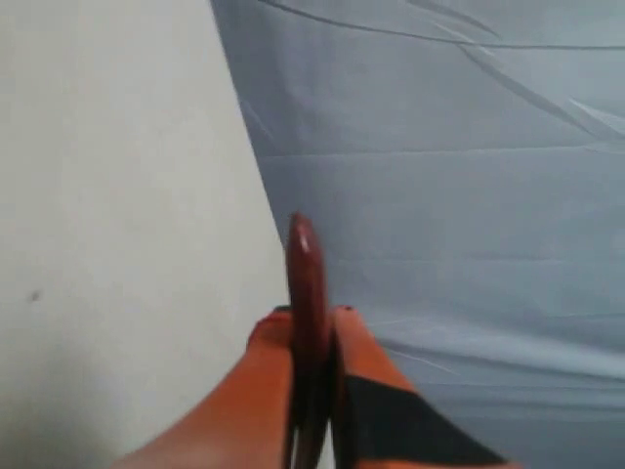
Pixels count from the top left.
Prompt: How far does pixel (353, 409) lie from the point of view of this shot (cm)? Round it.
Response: ~7 centimeters.

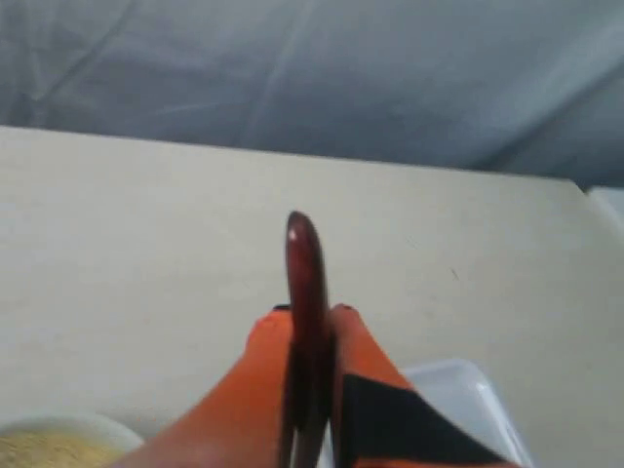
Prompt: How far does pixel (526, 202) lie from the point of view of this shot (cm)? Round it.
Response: ~74 centimeters.

